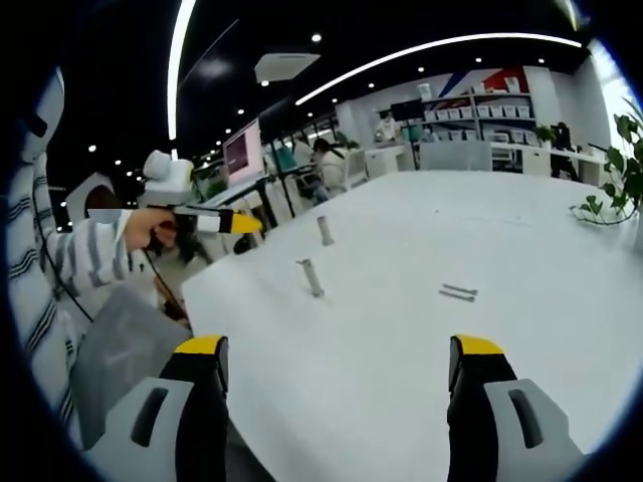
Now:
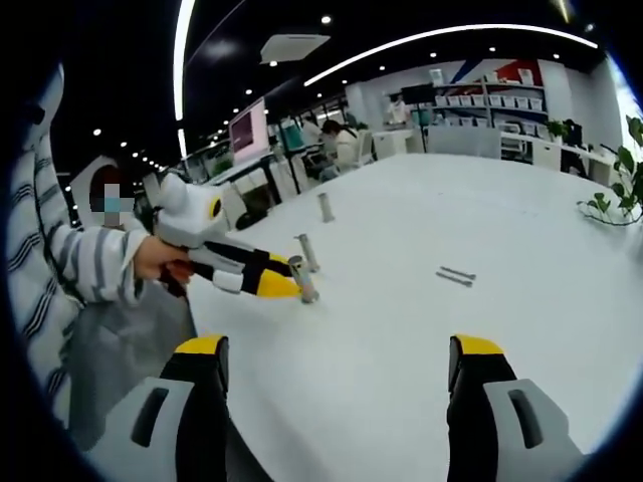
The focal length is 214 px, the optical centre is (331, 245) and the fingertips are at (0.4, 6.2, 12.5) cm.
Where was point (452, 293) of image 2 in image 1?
[454, 309]
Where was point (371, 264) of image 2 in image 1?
[373, 285]
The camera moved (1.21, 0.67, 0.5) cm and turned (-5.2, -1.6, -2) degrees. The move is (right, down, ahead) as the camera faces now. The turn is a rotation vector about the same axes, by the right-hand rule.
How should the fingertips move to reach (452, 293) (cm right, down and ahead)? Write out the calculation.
In image 1: (454, 309)
Lens distortion: too large to triangulate
Depth ≈ 22.2 cm
Right of the camera ≈ 14.5 cm
Down from the camera ≈ 5.8 cm
Offset = (right, down, depth) − fingertips = (14.5, 5.8, 22.2) − (0.4, 6.2, 12.5) = (14.1, -0.4, 9.7) cm
Between the fingers? no
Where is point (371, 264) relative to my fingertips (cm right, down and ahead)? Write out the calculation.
In image 1: (373, 285)
Lens distortion: small
With the camera's turn undone = (373, 285) rotated by (5.2, 1.6, 2) degrees = (378, 267)
Disparity in x = 378 − 371 = 7 px, too small to triangulate
Depth ≈ 31.5 cm
Right of the camera = (x − centre x) × depth / focal length = (371 − 331) × 31.5 / 214 = 5.9 cm
Down from the camera = (y − centre y) × depth / focal length = (264 − 245) × 31.5 / 214 = 2.8 cm
Offset = (right, down, depth) − fingertips = (5.9, 2.8, 31.5) − (0.4, 6.2, 12.5) = (5.5, -3.4, 19.0) cm
Between the fingers? no
